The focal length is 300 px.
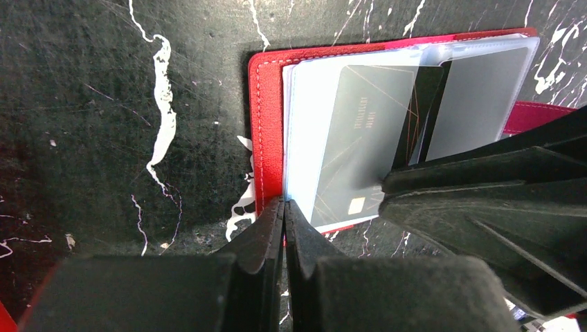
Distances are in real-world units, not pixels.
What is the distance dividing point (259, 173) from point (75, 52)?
7.8 centimetres

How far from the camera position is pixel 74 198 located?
0.372ft

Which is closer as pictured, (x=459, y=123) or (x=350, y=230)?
(x=459, y=123)

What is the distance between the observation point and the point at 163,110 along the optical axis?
110mm

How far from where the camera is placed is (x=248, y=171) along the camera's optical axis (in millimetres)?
137

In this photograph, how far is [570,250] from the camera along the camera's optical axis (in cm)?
11.6

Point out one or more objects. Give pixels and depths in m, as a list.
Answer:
- gold chip [356,205]: 0.164 m

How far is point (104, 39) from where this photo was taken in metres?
0.092

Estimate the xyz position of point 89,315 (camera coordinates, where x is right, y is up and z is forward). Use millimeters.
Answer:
(-20, -15, 30)

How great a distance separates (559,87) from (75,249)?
0.958 feet

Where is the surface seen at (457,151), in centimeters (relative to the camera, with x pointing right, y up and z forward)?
(9.6, 1.0, 16.9)

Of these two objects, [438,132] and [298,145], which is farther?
[438,132]

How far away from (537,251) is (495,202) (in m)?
0.029

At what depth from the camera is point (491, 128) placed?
0.557 feet

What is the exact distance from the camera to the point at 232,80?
114mm

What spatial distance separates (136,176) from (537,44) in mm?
200

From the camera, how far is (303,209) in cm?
15.2

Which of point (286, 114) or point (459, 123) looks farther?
point (459, 123)
